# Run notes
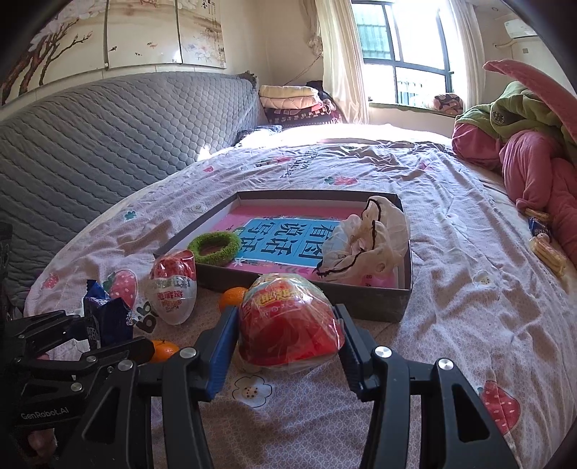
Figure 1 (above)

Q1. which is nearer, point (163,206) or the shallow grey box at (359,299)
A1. The shallow grey box at (359,299).

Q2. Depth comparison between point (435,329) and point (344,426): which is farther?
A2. Point (435,329).

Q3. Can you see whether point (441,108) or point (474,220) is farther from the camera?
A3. Point (441,108).

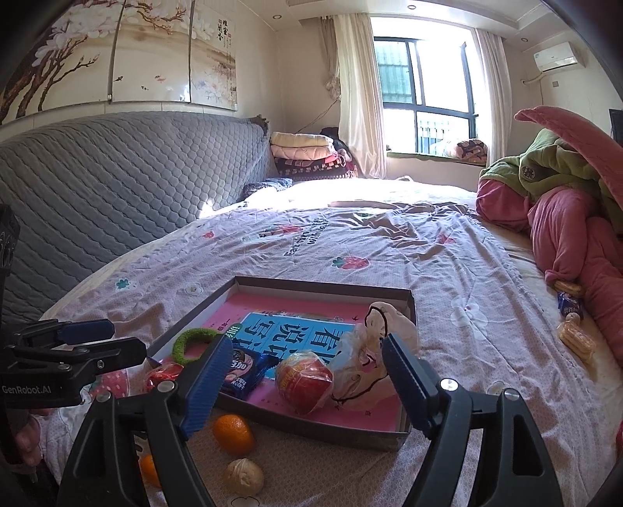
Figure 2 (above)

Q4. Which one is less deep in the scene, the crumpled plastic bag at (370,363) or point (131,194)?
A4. The crumpled plastic bag at (370,363).

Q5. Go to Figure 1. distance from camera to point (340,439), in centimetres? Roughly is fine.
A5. Approx. 10 centimetres.

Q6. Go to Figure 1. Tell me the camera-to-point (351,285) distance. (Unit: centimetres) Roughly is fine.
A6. Approx. 17 centimetres.

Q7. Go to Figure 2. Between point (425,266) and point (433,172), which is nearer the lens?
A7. Point (425,266).

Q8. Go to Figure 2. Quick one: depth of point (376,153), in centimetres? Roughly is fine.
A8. Approx. 235 centimetres.

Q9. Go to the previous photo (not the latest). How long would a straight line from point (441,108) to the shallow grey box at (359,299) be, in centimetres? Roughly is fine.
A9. Approx. 310 centimetres.

